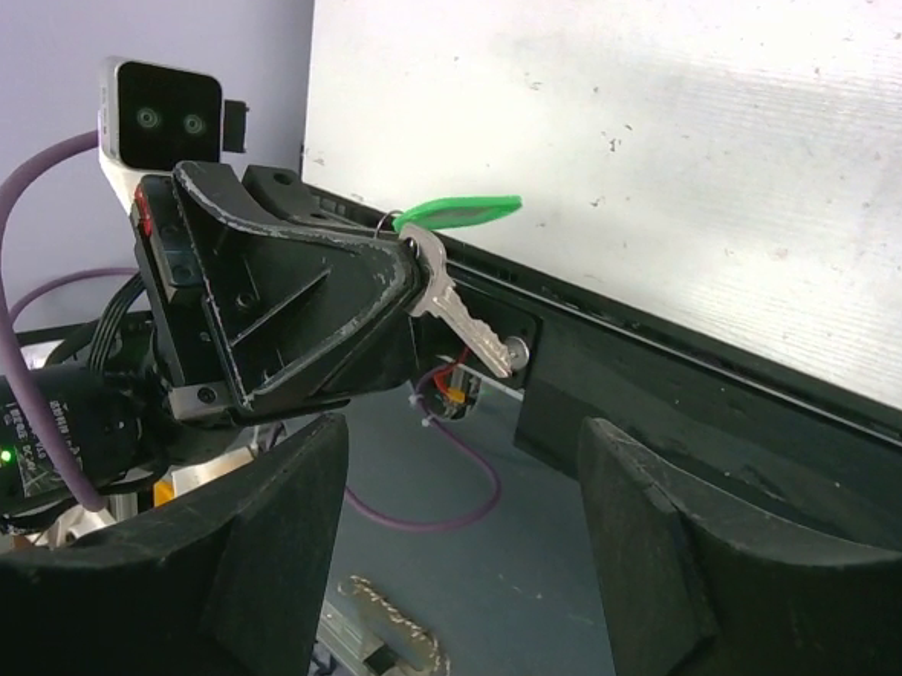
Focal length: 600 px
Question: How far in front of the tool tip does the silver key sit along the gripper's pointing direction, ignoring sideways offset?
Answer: 1.5in

